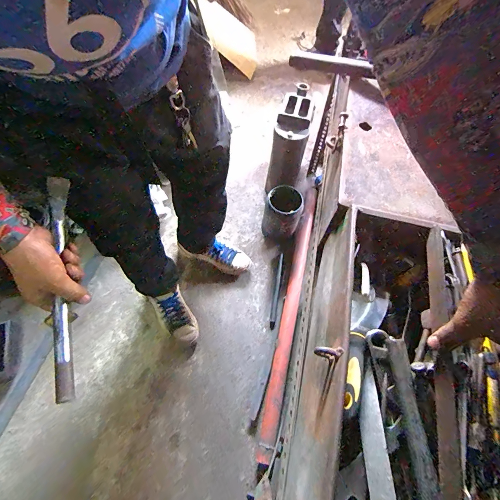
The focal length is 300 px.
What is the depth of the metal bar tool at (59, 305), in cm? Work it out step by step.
Edge pixels: (58, 177), (64, 402)
Real span across the view ~ 31.1 cm
Apparent span = sqrt((64 - 58)**2 + (402 - 177)**2) = 225 px
Distance from the camera = focal length * real span / apparent span = 300 * 31.1 / 225 = 41.5 cm
